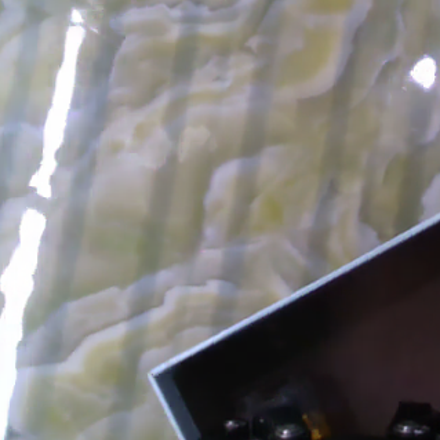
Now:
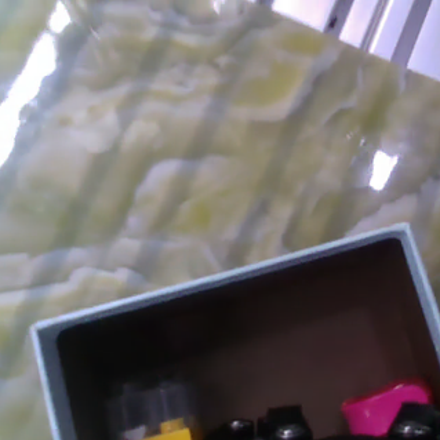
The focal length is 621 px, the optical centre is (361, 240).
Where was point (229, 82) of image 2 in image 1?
[266, 64]
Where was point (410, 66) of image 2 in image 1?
out of view
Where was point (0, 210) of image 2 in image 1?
[80, 249]
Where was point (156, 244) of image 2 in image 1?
[237, 250]
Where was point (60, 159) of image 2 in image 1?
[121, 185]
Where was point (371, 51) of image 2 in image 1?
out of view
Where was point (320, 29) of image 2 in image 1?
out of view
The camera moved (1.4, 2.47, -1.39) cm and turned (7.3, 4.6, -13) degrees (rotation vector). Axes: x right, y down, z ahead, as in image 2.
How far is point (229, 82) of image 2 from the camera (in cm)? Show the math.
In image 1: (266, 64)
Lens distortion: small
Corrected for the turn = (266, 64) rotated by (-7.3, -4.6, 13) degrees = (251, 123)
Disparity in y = 123 − 82 = 41 px
Pixels from centre = 123 − 240 = -117 px
Depth = (focal length × move down − pixels from centre × move ahead) / disparity = (621 × 2.47 − (-117) × (-1.39)) / 41 = (1533.87 − 162.63) / 41 = 1371.24 / 41 = 33.4 cm
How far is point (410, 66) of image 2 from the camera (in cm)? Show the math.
In image 1: out of view, so can't triangulate
Depth by eye ≈ 34.6 cm
